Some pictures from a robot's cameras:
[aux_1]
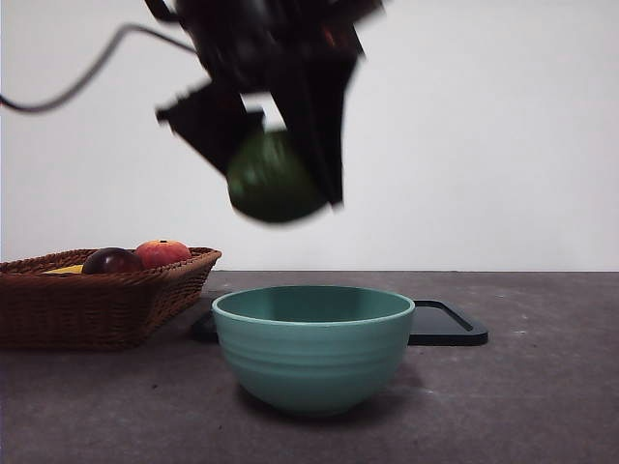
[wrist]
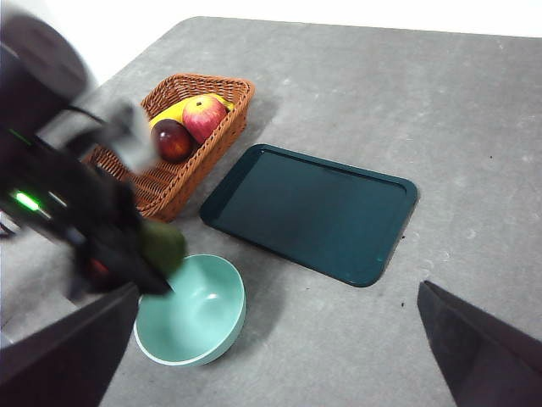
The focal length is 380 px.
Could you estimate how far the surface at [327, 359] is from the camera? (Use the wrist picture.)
Approximately 15.2 in.

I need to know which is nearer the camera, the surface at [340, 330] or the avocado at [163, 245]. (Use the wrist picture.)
Pretty sure it's the avocado at [163, 245].

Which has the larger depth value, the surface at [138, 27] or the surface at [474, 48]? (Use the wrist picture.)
The surface at [138, 27] is the more distant one.

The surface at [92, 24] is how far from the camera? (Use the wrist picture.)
Estimated at 35.8 in.

